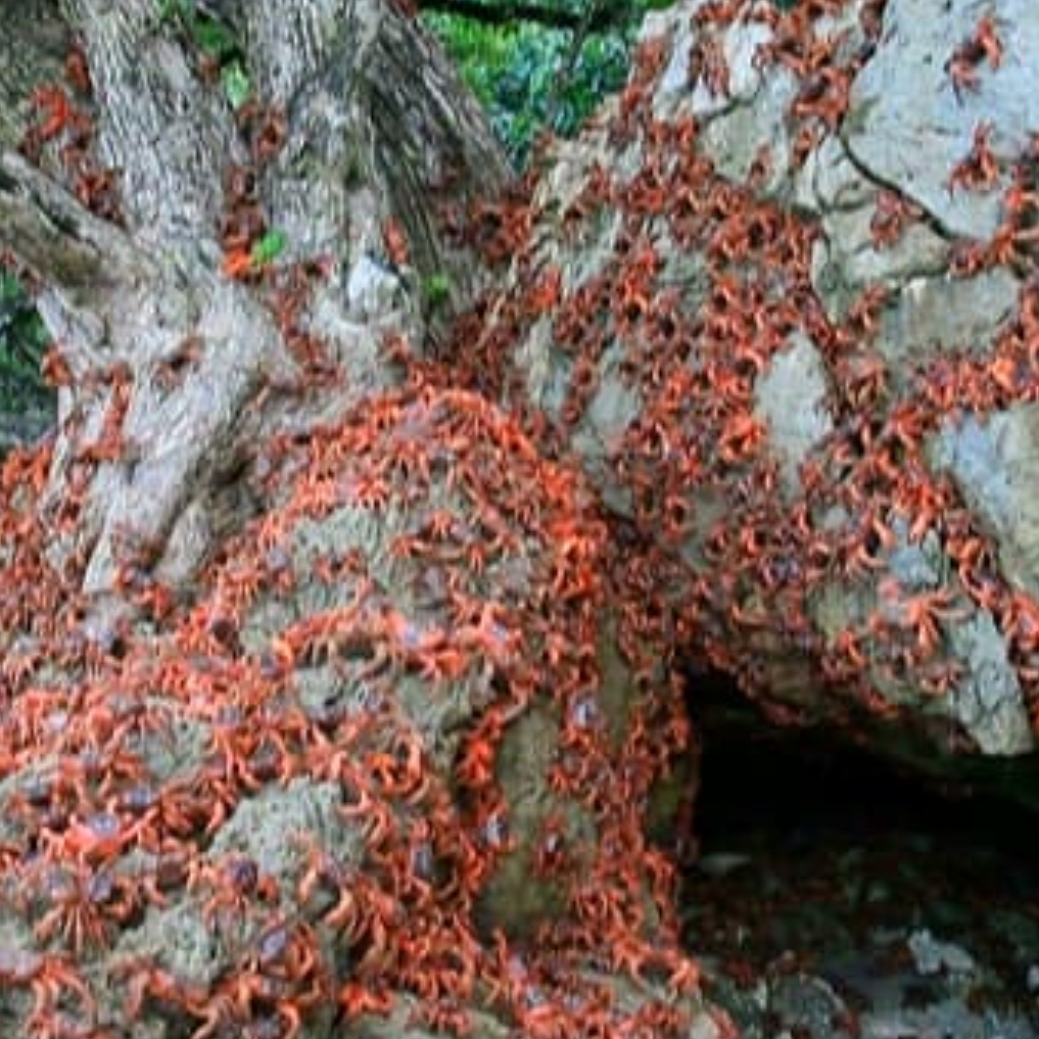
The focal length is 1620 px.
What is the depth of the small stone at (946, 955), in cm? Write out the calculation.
Edges: (911, 958), (973, 957)
Real size ≈ 18.8 cm
Size in pixels = √((973 - 911)² + (958 - 957)²) = 62 px
Depth = focal length · real size / size in pixels = 1620 · 18.8 / 62 = 491.2 cm
